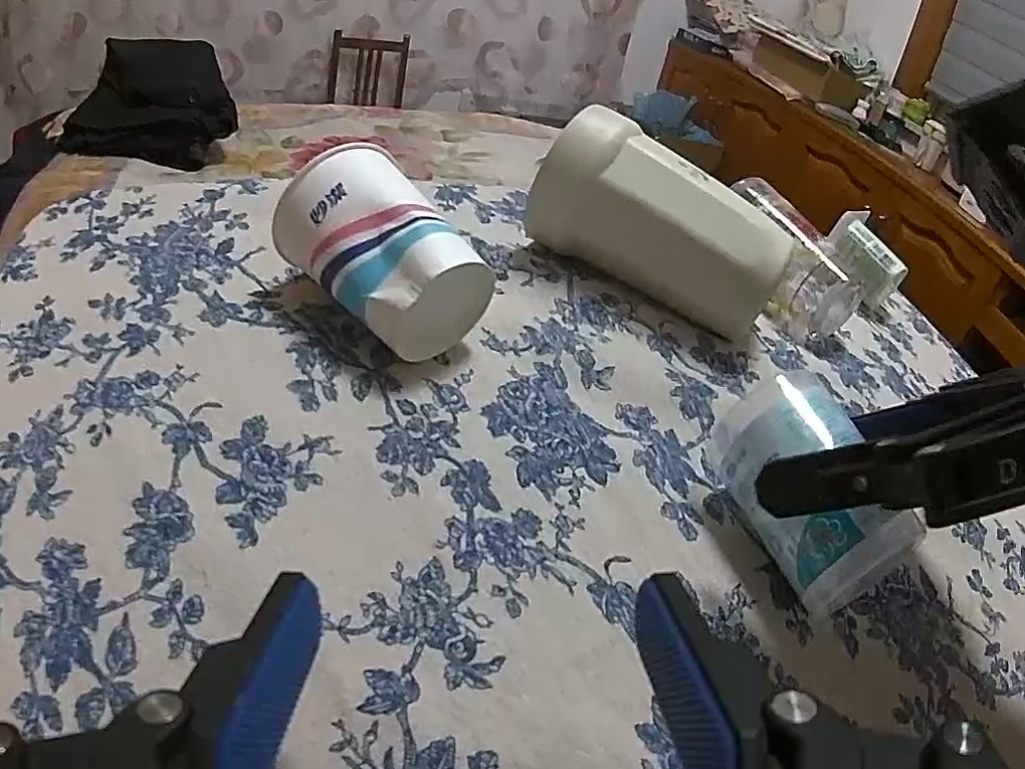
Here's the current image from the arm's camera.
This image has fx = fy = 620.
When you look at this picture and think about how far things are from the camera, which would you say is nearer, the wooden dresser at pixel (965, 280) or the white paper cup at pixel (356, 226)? the white paper cup
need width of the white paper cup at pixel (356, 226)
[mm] about 56 mm
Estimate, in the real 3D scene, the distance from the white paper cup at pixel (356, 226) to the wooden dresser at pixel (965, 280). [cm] about 143.4 cm
